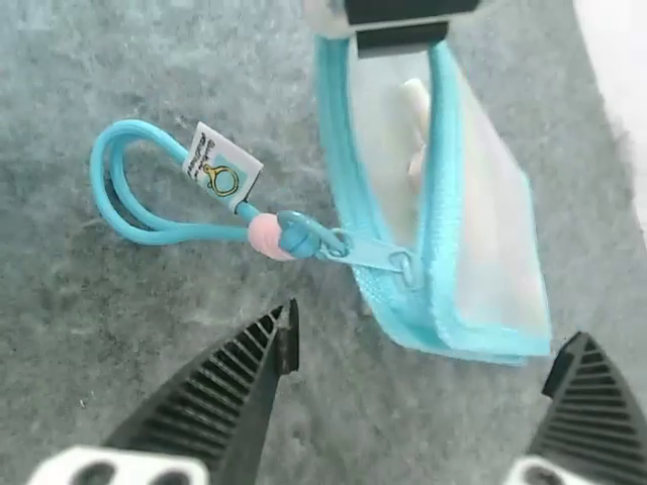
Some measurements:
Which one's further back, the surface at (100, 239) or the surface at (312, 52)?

surface at (312, 52)

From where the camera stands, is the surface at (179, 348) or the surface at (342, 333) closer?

surface at (179, 348)

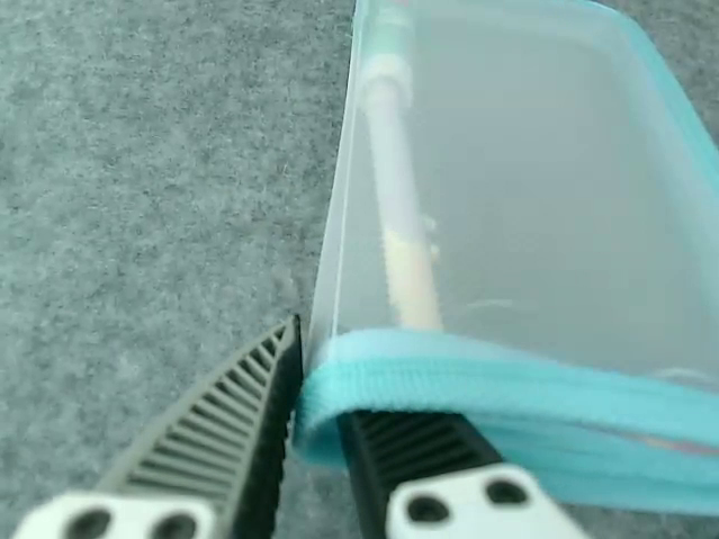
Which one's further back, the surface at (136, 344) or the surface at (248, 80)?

surface at (248, 80)

